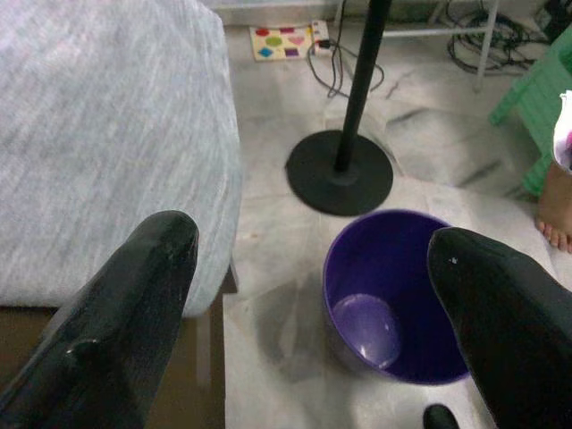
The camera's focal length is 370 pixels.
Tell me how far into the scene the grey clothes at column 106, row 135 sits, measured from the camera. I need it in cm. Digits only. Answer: 13.9
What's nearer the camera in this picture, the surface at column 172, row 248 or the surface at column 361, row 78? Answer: surface at column 172, row 248
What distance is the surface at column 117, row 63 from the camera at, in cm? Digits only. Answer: 14.9
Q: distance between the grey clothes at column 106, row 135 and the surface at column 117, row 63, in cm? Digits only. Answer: 3.3
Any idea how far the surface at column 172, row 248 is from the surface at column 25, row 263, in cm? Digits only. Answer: 7.3
